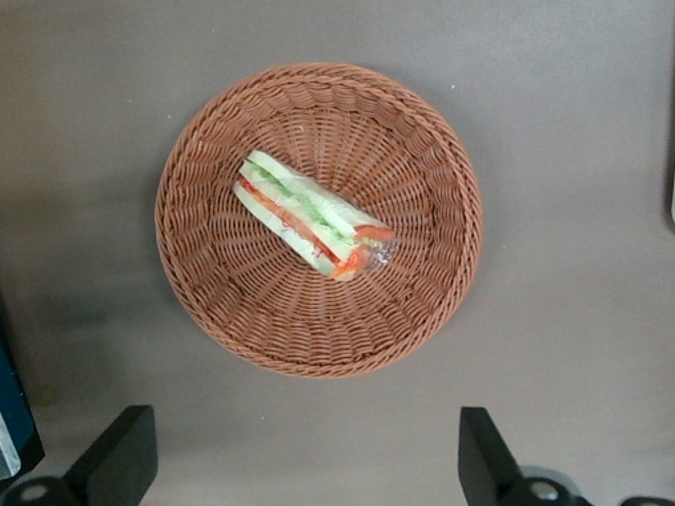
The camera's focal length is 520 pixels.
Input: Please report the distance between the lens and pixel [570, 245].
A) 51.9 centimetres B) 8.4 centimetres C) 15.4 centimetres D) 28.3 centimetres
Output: A
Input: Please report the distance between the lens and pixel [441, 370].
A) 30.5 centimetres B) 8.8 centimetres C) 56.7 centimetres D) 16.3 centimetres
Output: C
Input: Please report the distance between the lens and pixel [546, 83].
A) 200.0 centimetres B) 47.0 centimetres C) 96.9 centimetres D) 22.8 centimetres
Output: B
